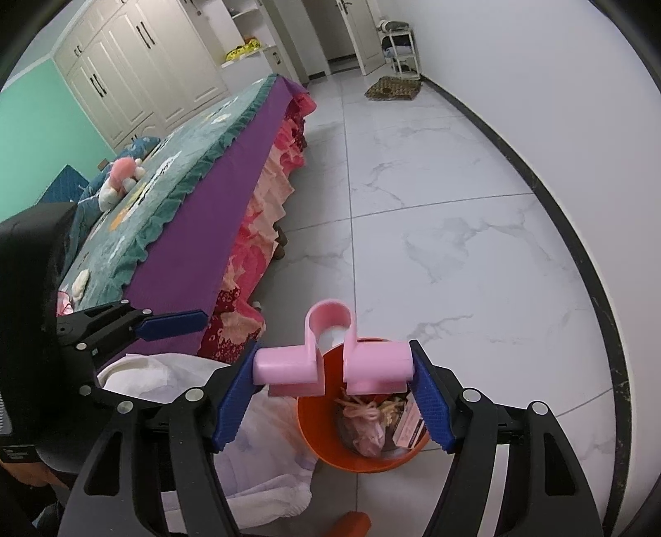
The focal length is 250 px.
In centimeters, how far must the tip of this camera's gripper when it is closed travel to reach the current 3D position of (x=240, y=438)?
25.4

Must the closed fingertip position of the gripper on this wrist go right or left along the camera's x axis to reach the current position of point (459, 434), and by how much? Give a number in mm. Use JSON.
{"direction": "right", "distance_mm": 38}

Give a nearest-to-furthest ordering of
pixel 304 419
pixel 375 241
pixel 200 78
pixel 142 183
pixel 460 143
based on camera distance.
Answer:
pixel 304 419, pixel 142 183, pixel 375 241, pixel 460 143, pixel 200 78

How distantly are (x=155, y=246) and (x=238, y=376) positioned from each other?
0.372 metres

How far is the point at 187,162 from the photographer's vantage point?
473mm

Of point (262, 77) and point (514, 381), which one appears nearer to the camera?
point (514, 381)

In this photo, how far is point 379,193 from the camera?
974 millimetres

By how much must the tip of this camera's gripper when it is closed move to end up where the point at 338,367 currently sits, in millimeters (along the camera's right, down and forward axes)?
(16, 123, 319)

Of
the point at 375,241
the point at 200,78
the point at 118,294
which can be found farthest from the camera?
the point at 200,78

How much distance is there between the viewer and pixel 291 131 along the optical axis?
3.311 feet

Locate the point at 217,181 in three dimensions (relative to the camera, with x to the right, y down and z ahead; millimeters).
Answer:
(-256, -223, 510)

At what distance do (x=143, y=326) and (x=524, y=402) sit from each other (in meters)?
0.729

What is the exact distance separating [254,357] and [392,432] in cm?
50.8

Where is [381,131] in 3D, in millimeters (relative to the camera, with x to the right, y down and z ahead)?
(296, -848, 1265)

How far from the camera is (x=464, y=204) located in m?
0.819

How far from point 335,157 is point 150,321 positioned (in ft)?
4.204

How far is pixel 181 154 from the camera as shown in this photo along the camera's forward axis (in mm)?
533

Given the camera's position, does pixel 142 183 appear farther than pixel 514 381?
Yes

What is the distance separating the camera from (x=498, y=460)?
15.19 inches

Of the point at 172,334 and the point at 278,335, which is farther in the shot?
the point at 278,335

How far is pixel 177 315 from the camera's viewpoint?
0.524 feet

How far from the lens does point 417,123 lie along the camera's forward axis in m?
1.234

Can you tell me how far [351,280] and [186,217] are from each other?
0.516m

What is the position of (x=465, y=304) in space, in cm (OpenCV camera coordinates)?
(37.5, 6.7, 63.4)

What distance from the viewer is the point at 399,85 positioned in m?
1.525

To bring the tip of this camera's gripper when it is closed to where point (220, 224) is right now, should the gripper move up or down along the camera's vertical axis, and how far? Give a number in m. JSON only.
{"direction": "up", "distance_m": 0.156}

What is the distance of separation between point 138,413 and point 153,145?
1.743 meters
